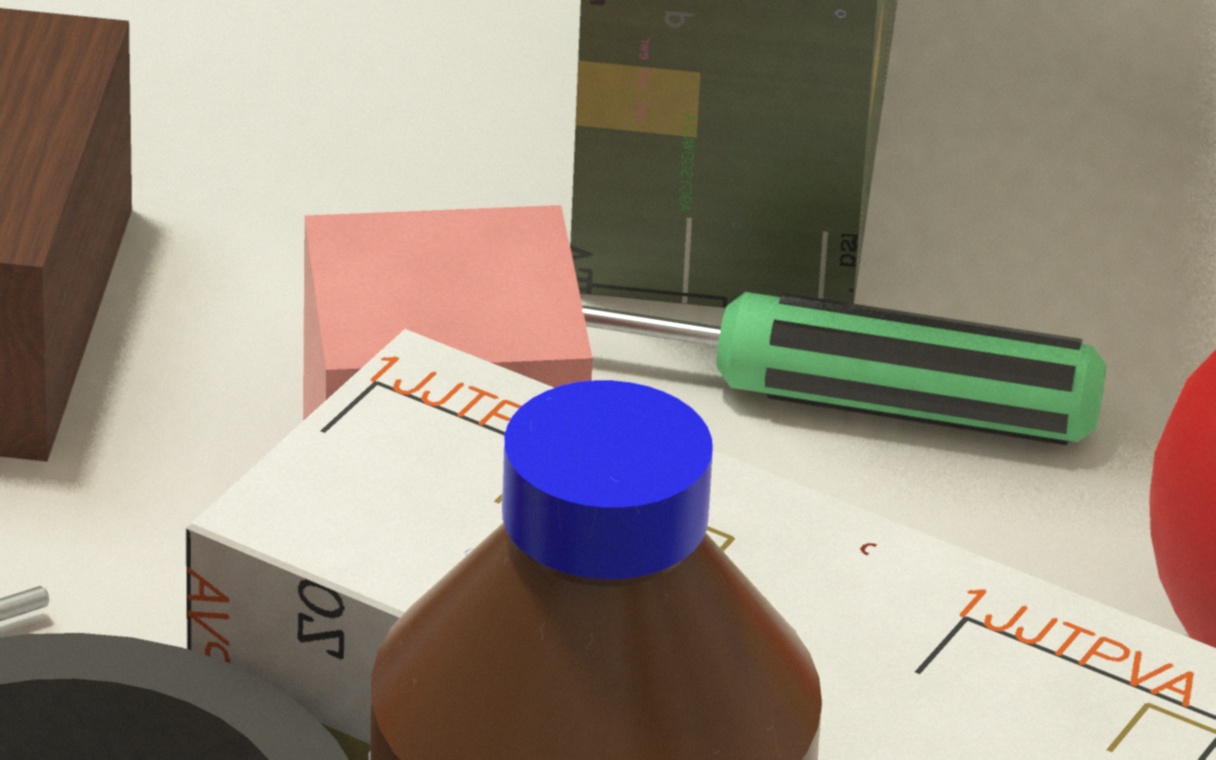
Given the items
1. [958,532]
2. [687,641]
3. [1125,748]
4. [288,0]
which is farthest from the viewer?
[288,0]

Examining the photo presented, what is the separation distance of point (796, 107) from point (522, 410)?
26.0 cm

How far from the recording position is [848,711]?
2.879ft

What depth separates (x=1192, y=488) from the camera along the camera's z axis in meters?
0.957

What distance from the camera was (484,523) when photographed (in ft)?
2.992

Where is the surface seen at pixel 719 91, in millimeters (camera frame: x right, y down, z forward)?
(21, -54, 1051)

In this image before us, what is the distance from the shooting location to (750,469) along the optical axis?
92.6 centimetres

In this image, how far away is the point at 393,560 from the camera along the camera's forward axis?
35.57 inches

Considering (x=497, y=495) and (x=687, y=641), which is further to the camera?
(x=497, y=495)

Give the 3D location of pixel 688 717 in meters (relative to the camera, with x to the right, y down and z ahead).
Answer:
(0.012, 0.049, 0.800)

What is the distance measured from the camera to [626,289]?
3.546 feet

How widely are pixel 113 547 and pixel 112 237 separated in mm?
88

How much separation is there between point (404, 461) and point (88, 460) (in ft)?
0.418

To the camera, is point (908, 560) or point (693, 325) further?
point (693, 325)

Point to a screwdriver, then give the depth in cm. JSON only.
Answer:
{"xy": [895, 364], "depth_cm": 104.3}

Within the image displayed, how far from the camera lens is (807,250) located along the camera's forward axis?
1.070 metres

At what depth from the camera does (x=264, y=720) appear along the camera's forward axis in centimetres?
90.4

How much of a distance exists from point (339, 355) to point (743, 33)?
0.364ft
